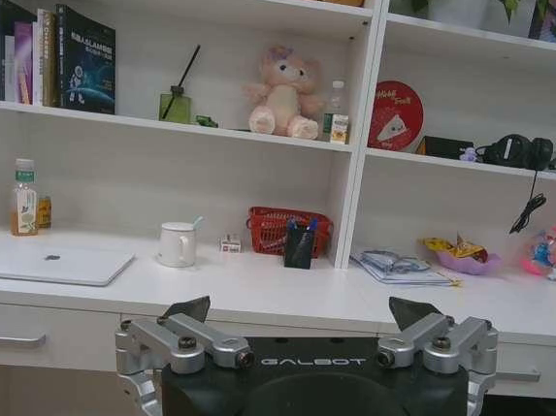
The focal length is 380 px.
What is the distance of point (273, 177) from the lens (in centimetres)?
126.0

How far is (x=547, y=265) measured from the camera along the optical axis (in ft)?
4.072

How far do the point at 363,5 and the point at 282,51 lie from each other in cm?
25.8

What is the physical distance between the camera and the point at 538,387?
0.797 meters

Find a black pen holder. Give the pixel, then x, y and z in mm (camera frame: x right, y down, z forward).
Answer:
(298, 246), at (55, 104, 1020)

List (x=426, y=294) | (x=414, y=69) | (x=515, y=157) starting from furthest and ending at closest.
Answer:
1. (x=414, y=69)
2. (x=515, y=157)
3. (x=426, y=294)

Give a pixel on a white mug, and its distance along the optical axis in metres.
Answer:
(178, 244), 0.904 metres

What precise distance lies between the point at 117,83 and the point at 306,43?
59.5cm

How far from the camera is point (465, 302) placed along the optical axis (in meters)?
0.921

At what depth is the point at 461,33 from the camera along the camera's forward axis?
3.262ft

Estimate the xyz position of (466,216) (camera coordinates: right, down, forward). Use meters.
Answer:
(0.666, 0.031, 1.330)

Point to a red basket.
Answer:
[268, 232]

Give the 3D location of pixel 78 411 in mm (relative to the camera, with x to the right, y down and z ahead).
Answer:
(-689, 703, 1287)

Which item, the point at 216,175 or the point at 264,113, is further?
the point at 216,175

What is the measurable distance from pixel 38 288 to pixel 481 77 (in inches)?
54.18

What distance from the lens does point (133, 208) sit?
4.084 feet

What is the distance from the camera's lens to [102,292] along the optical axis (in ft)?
2.365

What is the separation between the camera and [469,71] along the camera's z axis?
1.240 m

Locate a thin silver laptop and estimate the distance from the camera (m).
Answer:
(54, 265), 0.796 m

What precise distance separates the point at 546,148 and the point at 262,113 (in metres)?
0.829

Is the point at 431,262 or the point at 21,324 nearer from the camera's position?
the point at 21,324
